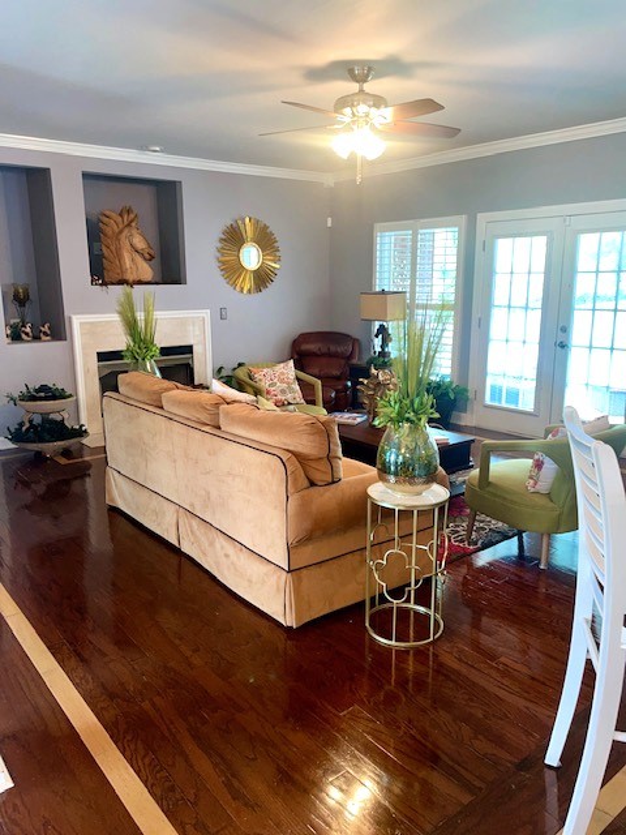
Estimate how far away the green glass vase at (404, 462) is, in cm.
253.7
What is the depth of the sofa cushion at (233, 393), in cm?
393.9
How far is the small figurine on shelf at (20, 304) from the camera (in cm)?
584.4
